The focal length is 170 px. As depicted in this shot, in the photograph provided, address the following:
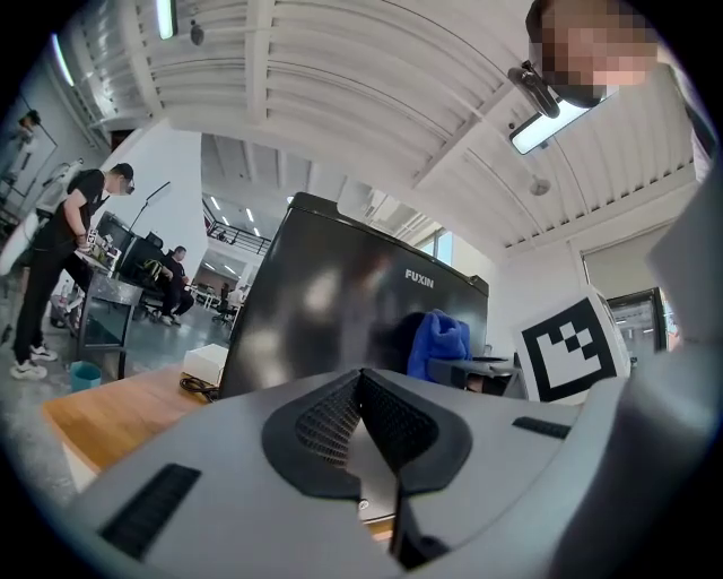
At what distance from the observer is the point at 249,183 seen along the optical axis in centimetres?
528.9

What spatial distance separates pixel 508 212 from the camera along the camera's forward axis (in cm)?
170.5

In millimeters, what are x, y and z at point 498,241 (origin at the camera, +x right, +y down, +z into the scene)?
(2189, -713, 2183)

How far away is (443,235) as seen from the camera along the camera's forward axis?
4.68 meters

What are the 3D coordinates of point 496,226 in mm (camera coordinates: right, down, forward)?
(1991, -872, 1997)

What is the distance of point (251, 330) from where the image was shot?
6.57 inches

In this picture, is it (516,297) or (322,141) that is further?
(516,297)

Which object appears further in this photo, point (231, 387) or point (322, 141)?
point (322, 141)

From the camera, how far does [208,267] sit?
5.27m

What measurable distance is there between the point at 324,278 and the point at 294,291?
1.54 inches

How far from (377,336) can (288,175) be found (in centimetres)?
706.5

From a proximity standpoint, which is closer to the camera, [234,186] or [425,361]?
[425,361]

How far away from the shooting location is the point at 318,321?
0.19 metres

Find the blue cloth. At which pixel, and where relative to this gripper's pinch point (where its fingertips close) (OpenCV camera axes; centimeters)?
(440, 345), offset (8.4, 1.3, 6.7)

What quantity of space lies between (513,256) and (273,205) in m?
7.19

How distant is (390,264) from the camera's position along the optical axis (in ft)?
0.78

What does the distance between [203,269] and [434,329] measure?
7.90m

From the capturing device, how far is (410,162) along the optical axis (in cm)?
158.6
